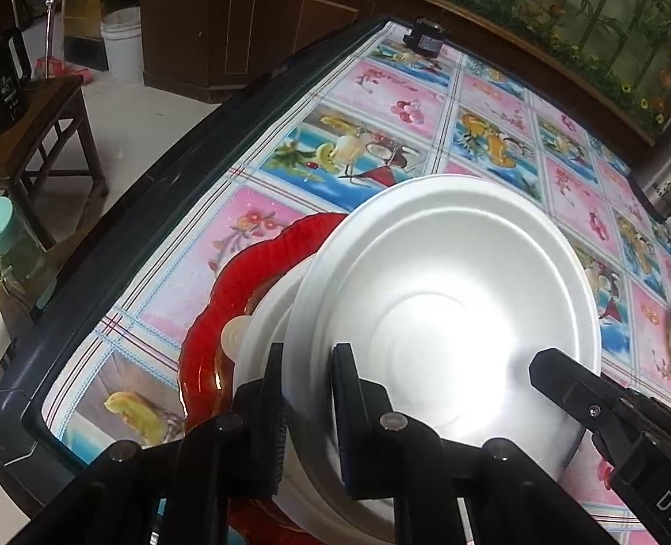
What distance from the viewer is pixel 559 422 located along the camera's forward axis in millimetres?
120

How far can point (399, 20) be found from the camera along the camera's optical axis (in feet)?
1.829

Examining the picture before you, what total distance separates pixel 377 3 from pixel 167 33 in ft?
2.930

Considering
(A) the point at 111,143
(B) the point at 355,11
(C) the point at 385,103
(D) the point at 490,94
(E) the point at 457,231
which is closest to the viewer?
(E) the point at 457,231

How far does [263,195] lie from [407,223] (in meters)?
0.156

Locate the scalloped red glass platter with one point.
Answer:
(206,350)

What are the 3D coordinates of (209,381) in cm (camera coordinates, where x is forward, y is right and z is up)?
(13.4, -5.1, -4.5)

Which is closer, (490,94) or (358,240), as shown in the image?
(358,240)

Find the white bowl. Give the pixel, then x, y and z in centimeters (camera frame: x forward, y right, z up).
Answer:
[258,333], at (14.2, -3.1, -2.5)

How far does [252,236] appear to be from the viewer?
0.231 metres

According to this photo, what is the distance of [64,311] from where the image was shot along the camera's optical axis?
16.8 cm

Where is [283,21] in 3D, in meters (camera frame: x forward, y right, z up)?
(1.158, -0.190, 1.011)

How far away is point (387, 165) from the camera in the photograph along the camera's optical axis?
306 millimetres

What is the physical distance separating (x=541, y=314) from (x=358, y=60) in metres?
0.416

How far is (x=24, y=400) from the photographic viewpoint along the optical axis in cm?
13.2

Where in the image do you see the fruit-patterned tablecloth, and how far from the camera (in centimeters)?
(373,126), 33.5 centimeters

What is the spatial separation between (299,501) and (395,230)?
95 millimetres

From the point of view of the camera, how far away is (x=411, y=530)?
0.156ft

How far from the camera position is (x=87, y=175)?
37.70 inches

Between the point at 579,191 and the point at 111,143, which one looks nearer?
the point at 579,191
